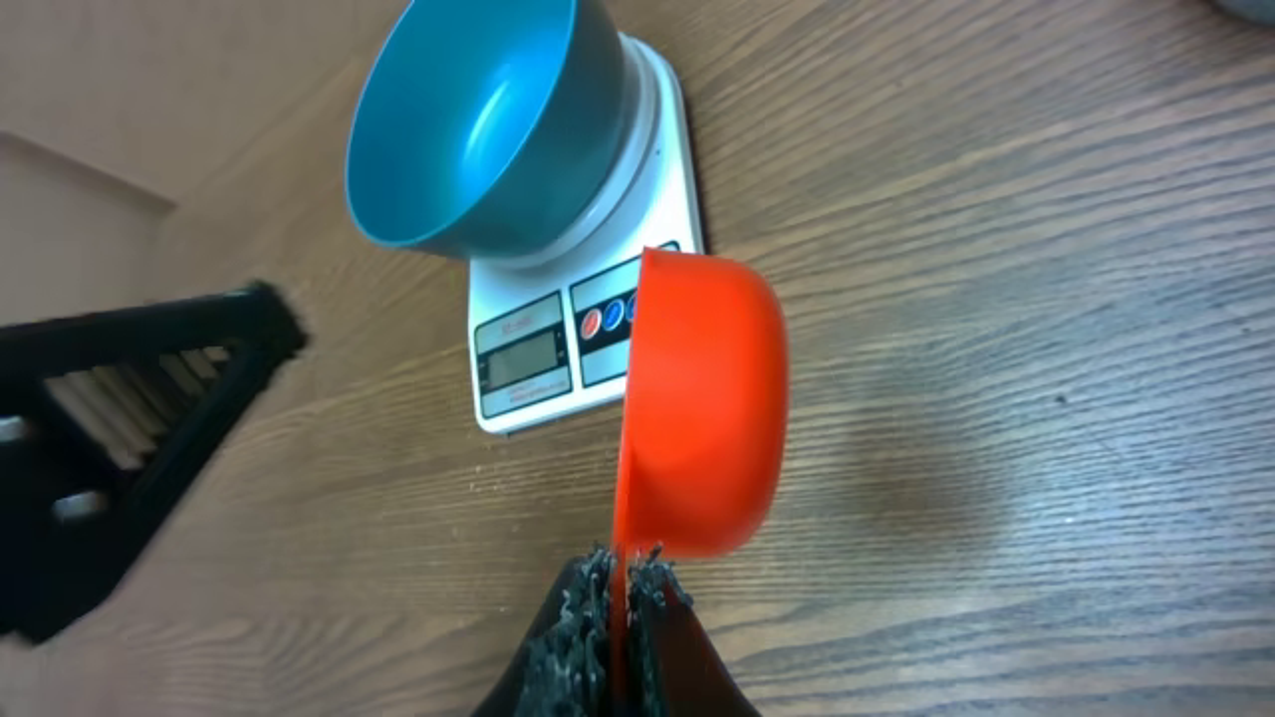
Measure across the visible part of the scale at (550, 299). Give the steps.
Physical span ~ 20.7 cm
Edge pixels: (489, 431), (680, 91)
Span in pixels = sqrt((680 - 489)**2 + (431 - 91)**2) = 390 px
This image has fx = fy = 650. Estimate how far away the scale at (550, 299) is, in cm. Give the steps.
Distance = focal length * physical span / span in pixels = 650 * 20.7 / 390 = 34.5 cm
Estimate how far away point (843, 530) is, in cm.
24.6
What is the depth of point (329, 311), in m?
0.537
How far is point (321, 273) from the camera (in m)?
0.562
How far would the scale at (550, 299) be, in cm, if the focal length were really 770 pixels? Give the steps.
Distance = focal length * physical span / span in pixels = 770 * 20.7 / 390 = 40.9 cm
